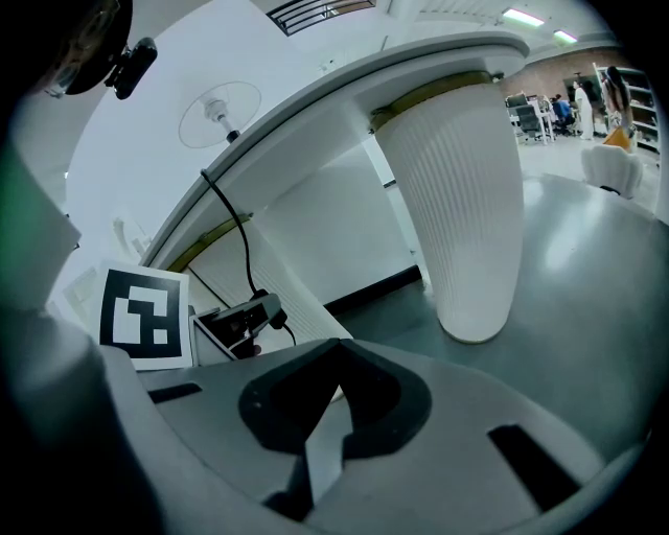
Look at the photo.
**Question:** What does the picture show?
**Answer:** A fisheye view from a gripper beside a white table with ribbed legs, with a black-and-white square marker on the left and people in the background of a bright room.

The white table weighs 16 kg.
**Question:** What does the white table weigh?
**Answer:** 16 kg

**Question:** depth of the spot at <363, 289> relative to the spot at <364, 175>, how much more
**Answer:** 27.8 cm more distance.

**Question:** What's the depth of the point at <249, 311> in this frame?
**Answer:** Estimated at 14.7 cm.

**Question:** Less than 30 cm between the lens and the spot at <264, 240>? Reply YES or NO.
**Answer:** NO

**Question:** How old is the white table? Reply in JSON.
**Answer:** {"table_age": null, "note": "can't tell from the photo"}

**Question:** Looking at this photo, what's the depth of the spot at <290, 303>?
**Answer:** 43.6 cm from the camera.

